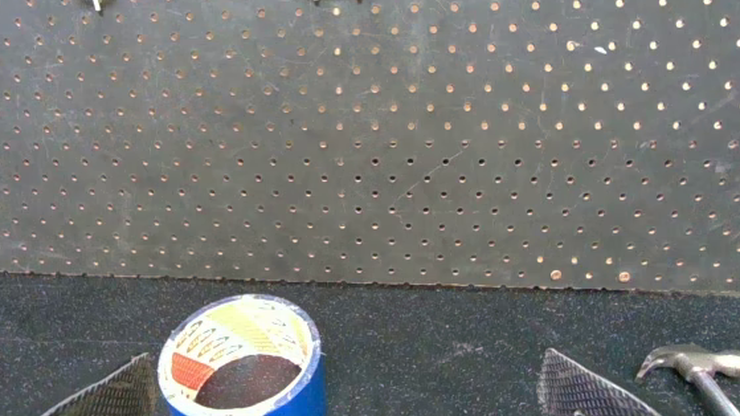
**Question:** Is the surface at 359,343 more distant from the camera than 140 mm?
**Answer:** Yes

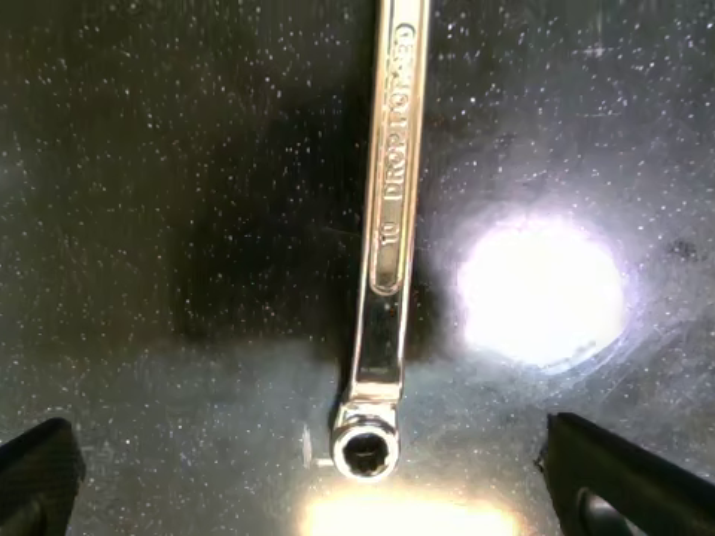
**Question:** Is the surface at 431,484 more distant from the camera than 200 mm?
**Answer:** No

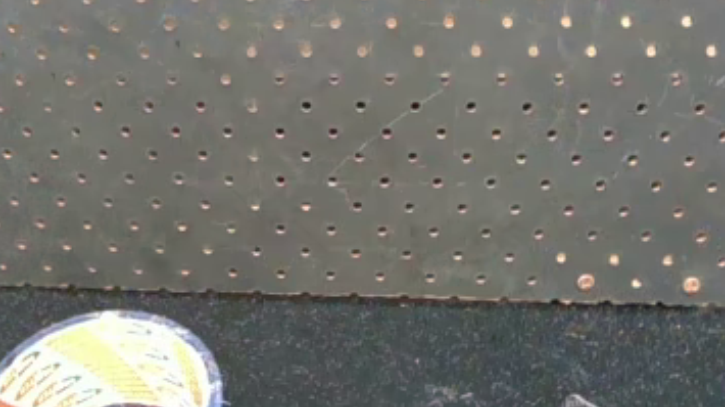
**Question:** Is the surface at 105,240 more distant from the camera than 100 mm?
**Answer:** Yes

